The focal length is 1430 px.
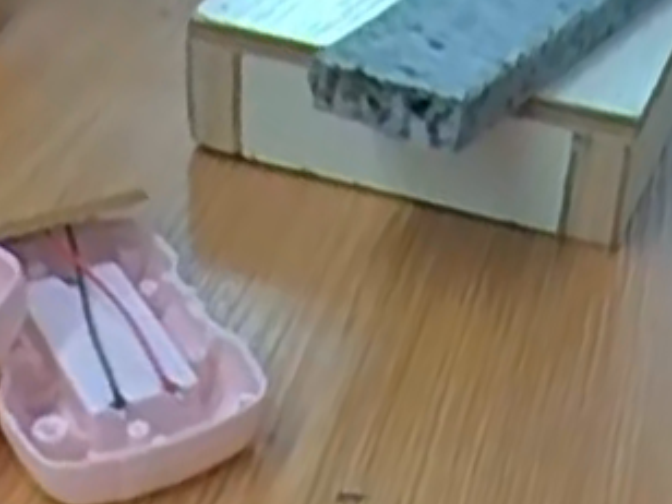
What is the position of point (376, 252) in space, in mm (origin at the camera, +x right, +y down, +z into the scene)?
(12, 0, 414)

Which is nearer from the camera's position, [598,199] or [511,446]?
[511,446]

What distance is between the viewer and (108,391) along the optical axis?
320 mm

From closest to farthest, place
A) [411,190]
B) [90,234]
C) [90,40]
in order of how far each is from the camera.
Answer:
[90,234], [411,190], [90,40]

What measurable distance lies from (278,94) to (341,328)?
0.081 m

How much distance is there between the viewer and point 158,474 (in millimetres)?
308

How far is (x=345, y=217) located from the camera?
16.49 inches

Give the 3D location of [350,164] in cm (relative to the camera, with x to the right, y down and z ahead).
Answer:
(0.4, -2.5, 41.6)

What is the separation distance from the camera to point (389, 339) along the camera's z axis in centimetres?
36.5

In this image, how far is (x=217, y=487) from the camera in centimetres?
31.9

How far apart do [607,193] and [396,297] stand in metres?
0.065

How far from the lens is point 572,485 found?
0.325 meters

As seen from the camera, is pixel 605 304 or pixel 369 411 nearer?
pixel 369 411

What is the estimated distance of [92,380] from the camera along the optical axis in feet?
1.060

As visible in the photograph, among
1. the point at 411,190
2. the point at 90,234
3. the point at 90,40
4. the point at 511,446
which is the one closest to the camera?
the point at 511,446

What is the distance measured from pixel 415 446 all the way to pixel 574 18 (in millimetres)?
134

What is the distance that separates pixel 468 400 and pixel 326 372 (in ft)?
0.117

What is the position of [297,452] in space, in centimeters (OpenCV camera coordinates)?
(-0.9, 4.6, 32.8)

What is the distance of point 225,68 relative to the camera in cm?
41.8

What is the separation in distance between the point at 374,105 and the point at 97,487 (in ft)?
0.386

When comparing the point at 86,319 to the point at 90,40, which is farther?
the point at 90,40

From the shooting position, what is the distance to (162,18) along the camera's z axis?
51.4 centimetres

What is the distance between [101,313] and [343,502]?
0.074 meters
